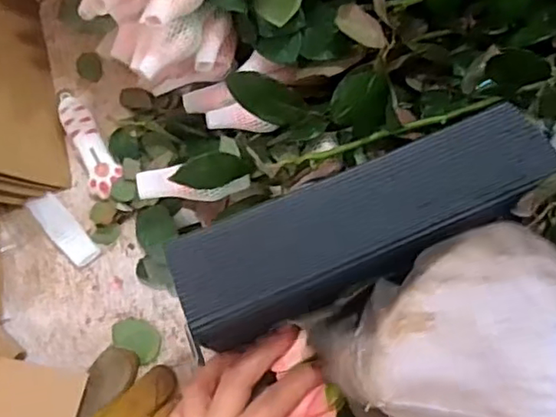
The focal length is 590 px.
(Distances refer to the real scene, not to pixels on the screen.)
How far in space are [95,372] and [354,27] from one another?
0.331 m

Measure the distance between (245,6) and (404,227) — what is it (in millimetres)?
234

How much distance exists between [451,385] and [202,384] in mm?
171

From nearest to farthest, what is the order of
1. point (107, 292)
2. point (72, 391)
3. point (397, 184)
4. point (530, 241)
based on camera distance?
point (530, 241) < point (397, 184) < point (72, 391) < point (107, 292)

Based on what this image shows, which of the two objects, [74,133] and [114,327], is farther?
[74,133]

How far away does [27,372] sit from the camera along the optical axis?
44.6 centimetres

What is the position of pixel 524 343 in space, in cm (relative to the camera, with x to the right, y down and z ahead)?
(9.7, 5.3, 22.9)

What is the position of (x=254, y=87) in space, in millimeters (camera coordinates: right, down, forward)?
(-18, -93, 454)

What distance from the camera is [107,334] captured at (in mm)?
479

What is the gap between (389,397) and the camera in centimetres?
25.7

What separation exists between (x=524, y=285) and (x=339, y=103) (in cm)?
23.1

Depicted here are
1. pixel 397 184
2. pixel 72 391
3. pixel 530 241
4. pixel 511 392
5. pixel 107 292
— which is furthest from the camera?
pixel 107 292

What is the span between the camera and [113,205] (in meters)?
0.517

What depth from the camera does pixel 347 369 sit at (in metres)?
0.282

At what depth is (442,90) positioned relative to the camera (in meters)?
0.497

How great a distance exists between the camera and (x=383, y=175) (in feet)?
1.045

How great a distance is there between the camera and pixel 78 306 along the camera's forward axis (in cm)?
49.2

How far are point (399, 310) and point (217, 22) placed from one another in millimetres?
293

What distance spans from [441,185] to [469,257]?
57 mm

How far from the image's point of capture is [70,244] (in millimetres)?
506

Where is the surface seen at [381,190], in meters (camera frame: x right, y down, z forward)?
(0.055, -0.010, 0.315)

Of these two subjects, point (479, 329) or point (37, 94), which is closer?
point (479, 329)
